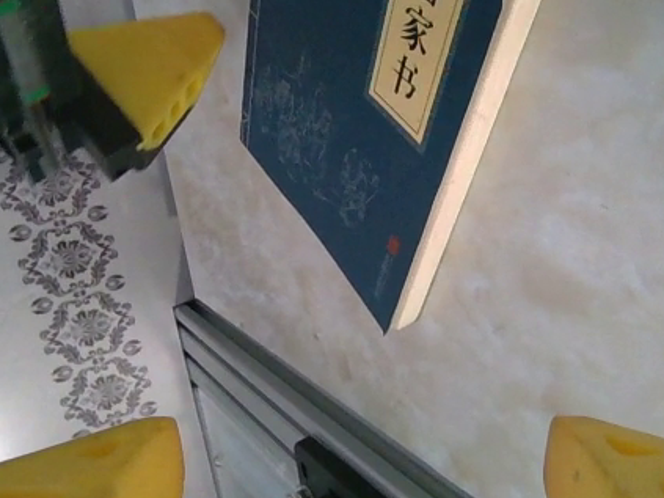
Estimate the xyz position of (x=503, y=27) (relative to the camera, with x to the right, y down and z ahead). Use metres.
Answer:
(0.042, -0.055, 0.148)

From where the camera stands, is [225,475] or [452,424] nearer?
[452,424]

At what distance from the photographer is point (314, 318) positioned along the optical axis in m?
0.311

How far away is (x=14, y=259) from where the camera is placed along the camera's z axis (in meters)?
0.464

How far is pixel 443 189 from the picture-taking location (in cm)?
18.7

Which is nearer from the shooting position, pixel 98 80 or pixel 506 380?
pixel 506 380

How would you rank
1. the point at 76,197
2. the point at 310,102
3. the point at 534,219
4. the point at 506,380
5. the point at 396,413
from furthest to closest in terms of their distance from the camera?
1. the point at 76,197
2. the point at 396,413
3. the point at 310,102
4. the point at 506,380
5. the point at 534,219

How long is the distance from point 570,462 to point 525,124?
0.103 m

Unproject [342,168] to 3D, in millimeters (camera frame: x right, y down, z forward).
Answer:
(4, -30, 229)

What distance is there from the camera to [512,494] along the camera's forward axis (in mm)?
219

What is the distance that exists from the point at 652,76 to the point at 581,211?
0.130ft

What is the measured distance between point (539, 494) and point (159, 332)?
1.299 feet

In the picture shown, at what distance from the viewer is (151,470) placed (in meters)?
0.084

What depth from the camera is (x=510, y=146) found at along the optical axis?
0.560 feet

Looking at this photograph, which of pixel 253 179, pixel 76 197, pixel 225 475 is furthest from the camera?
pixel 225 475

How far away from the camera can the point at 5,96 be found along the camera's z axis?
0.532ft

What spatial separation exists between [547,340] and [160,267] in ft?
1.320

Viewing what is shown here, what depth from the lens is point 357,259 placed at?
0.790 ft

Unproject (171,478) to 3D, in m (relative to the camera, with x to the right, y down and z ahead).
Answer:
(-0.023, 0.033, 0.092)

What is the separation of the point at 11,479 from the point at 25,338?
0.451 metres

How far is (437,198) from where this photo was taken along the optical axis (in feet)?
0.623

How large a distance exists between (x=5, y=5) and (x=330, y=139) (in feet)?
0.391

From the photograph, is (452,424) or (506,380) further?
(452,424)
